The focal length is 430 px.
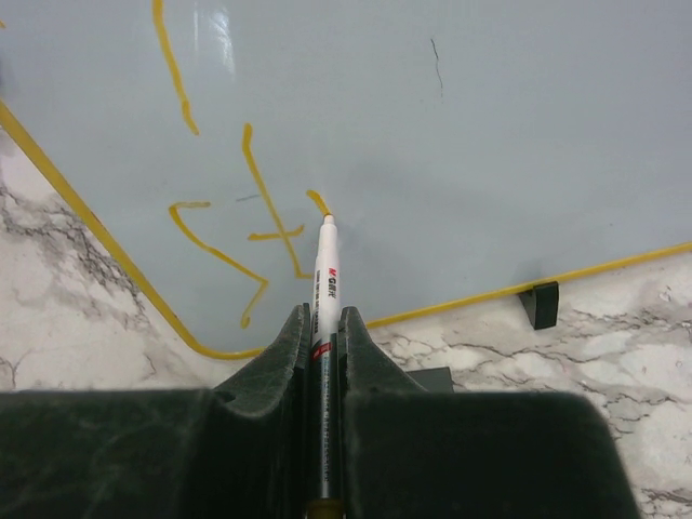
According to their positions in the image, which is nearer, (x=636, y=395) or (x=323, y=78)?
(x=323, y=78)

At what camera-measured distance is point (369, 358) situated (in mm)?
96

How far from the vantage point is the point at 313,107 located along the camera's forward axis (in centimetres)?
16.2

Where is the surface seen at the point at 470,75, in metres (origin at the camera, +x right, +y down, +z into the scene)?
(0.047, -0.072, 0.162)

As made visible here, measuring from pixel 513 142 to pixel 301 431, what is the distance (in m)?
0.155

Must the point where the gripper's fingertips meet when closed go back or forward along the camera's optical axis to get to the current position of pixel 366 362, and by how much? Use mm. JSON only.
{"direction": "back", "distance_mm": 56}

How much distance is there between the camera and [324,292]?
6.02 inches

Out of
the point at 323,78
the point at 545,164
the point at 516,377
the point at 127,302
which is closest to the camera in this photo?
the point at 323,78

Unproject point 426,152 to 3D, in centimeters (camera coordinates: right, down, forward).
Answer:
(3.3, -4.7, 18.3)

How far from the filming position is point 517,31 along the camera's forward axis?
0.153 meters

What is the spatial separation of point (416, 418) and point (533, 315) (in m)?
0.235

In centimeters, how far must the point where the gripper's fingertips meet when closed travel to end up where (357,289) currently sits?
8.6

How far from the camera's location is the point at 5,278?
0.330 metres

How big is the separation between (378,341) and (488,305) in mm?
72

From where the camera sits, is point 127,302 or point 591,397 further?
point 127,302

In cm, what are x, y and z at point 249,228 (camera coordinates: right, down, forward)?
(-4.6, -1.6, 19.6)

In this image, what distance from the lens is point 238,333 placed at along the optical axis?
24.3cm

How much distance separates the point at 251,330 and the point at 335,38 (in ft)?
0.525

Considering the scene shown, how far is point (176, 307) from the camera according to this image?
220 millimetres

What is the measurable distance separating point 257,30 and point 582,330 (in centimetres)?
23.4

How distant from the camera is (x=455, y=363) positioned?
25.4cm

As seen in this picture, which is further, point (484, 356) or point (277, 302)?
point (484, 356)

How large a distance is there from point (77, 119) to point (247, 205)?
6.9 cm

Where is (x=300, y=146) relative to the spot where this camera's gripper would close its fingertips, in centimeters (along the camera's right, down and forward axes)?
(-1.4, -6.7, 2.3)

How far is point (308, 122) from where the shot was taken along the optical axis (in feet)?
0.543

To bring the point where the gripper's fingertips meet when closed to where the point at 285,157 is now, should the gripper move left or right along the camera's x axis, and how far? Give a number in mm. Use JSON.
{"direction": "left", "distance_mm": 20}

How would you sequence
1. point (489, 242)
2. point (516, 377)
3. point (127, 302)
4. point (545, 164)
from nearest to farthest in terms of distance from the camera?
point (545, 164) → point (489, 242) → point (516, 377) → point (127, 302)
